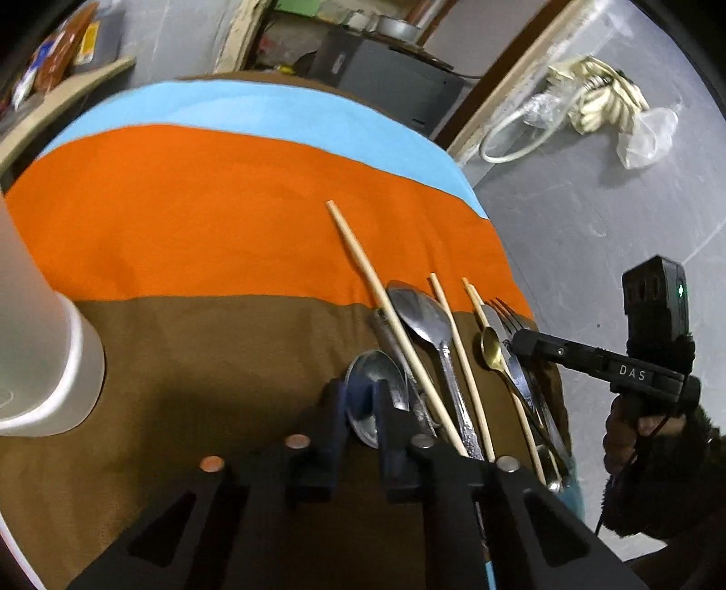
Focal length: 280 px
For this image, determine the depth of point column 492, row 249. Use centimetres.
28 centimetres.
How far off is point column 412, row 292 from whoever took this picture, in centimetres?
17 centimetres.
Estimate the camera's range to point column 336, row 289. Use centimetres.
15 centimetres.
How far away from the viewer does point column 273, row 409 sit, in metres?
0.11 metres.
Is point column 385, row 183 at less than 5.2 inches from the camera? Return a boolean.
False
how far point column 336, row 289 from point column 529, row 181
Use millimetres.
814 millimetres.
